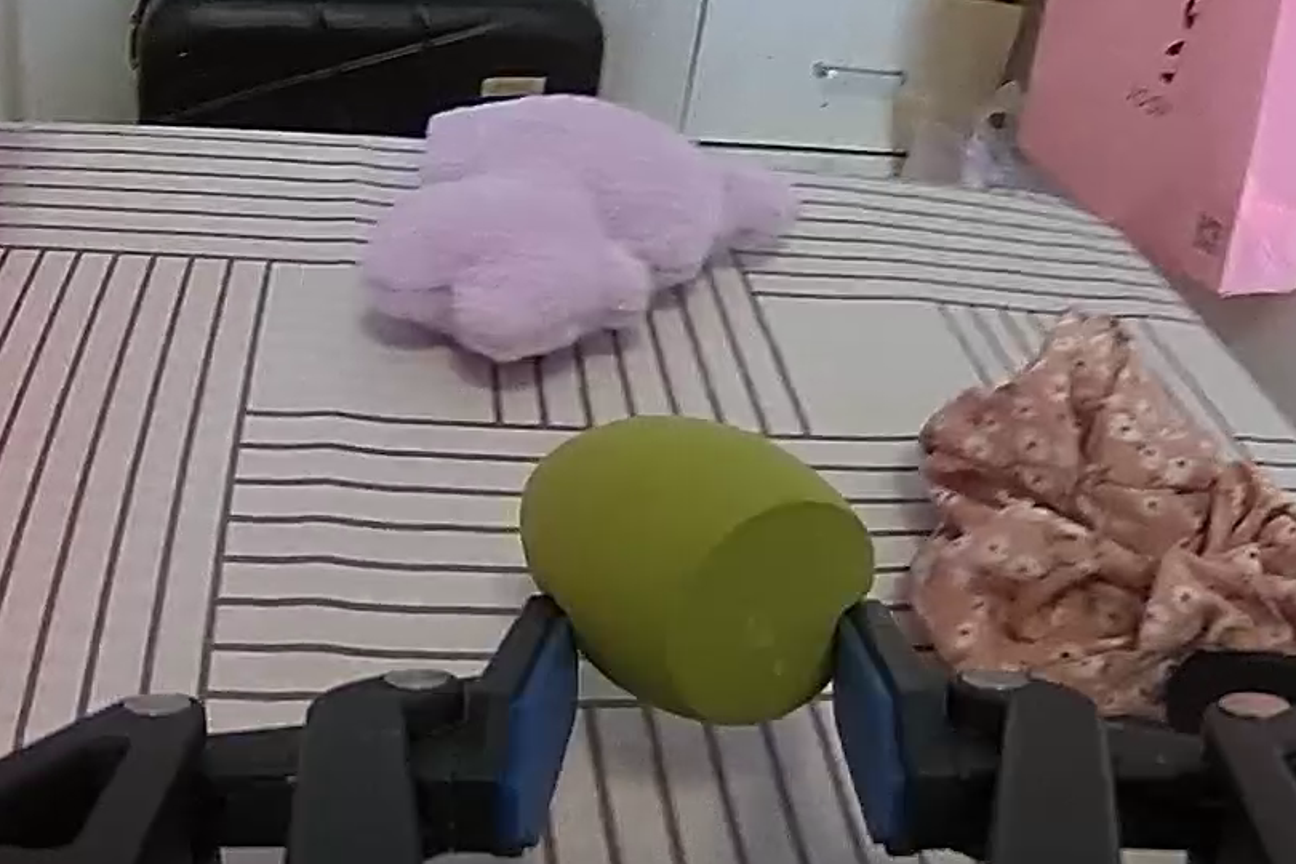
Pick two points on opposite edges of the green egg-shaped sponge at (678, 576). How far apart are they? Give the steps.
Actual size ≈ 3.5 cm
Opposite edges: (625, 691), (746, 433)
Apparent size = √((746 - 625)² + (691 - 433)²) = 285 px
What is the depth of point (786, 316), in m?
0.317
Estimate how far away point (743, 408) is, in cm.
28.0
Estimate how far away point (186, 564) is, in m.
0.205
